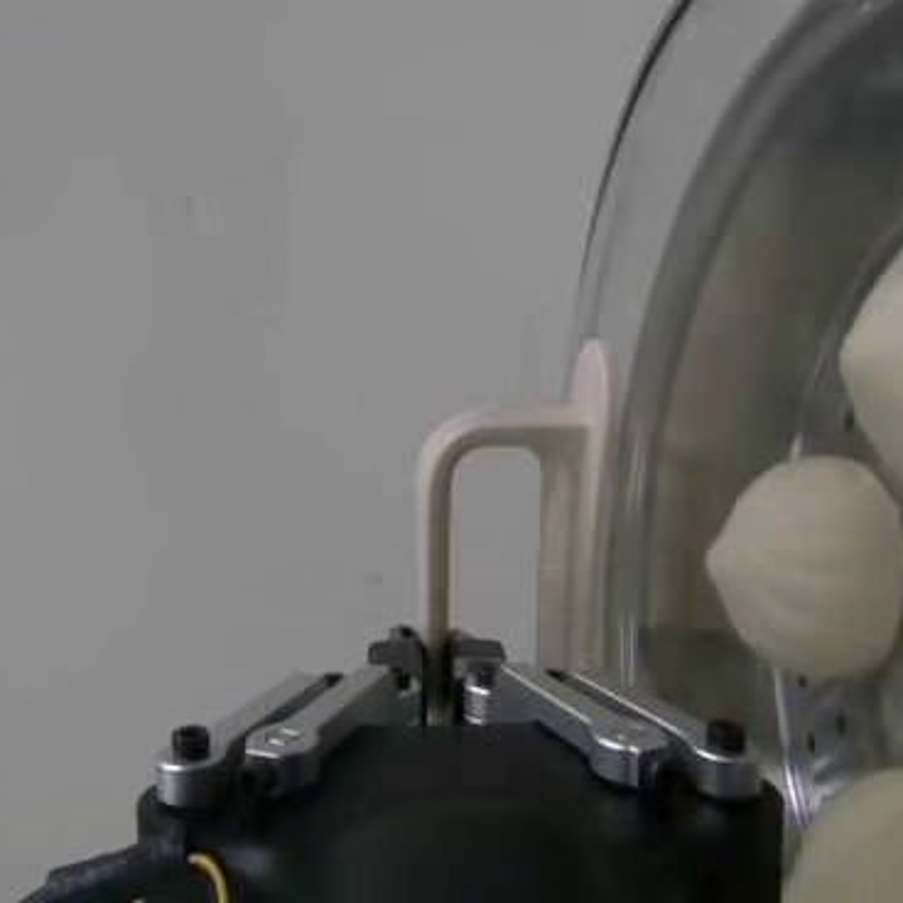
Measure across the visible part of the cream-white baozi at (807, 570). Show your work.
Physical size ~ 7.5 cm
Opposite edges: (807, 460), (807, 673)
Apparent size = 673 - 460 = 213 px
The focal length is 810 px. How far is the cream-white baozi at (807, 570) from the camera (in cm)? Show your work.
Depth = focal length * physical size / apparent size = 810 * 7.5 / 213 = 28.5 cm
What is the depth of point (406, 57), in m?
0.494
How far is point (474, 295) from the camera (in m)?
0.508
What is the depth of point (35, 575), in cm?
52.8
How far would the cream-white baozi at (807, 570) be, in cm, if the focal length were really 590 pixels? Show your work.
Depth = focal length * physical size / apparent size = 590 * 7.5 / 213 = 20.8 cm
